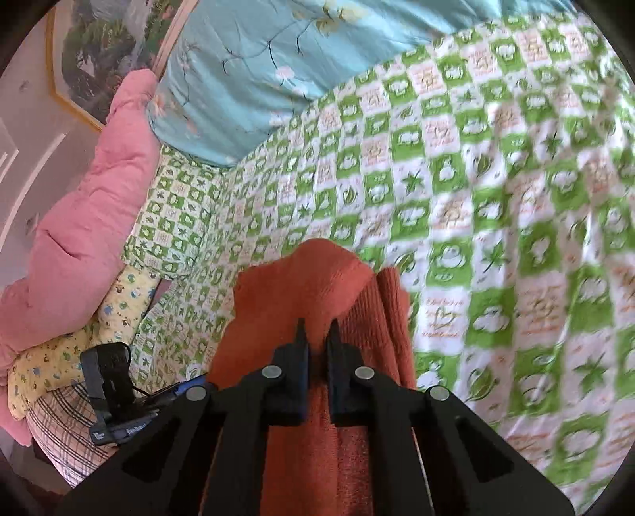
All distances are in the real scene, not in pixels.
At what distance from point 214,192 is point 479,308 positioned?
24.86 inches

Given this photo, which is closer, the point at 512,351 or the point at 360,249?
the point at 512,351

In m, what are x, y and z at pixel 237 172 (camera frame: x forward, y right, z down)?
(0.519, -0.179, -0.209)

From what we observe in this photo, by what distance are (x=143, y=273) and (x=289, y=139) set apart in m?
0.538

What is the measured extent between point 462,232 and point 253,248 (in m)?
0.304

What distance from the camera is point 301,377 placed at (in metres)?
0.082

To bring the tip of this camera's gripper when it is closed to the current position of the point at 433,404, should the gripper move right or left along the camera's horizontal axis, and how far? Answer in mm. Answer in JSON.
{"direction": "right", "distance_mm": 36}

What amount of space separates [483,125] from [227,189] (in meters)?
0.537

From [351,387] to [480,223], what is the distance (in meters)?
0.173

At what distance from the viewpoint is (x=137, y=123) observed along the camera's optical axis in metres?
0.466

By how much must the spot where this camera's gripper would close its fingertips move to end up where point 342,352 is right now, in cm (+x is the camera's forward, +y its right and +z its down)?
(-3.3, 1.0, 0.1)

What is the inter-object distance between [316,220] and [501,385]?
26.4 cm

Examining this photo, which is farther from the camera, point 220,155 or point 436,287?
point 220,155

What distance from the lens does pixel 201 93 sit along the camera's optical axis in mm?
365

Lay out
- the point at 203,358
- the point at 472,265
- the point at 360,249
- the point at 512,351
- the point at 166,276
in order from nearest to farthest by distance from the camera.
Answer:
the point at 512,351, the point at 472,265, the point at 360,249, the point at 203,358, the point at 166,276

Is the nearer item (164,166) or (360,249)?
(360,249)

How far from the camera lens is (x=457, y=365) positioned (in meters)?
0.137

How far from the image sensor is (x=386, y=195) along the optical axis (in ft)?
0.796

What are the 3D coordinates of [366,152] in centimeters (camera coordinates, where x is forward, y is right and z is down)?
(26.6, 6.0, -13.1)

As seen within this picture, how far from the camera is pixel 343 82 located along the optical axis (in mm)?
293

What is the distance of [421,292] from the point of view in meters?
0.180

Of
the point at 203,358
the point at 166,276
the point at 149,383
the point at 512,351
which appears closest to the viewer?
the point at 512,351

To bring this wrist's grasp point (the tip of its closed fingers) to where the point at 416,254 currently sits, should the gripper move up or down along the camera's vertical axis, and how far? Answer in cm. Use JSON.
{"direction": "up", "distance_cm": 4.4}

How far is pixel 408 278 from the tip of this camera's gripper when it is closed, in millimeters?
101

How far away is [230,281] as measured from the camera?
0.394 metres

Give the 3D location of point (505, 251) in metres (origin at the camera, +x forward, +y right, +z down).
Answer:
(0.146, 0.145, -0.009)

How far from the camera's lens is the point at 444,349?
149 millimetres
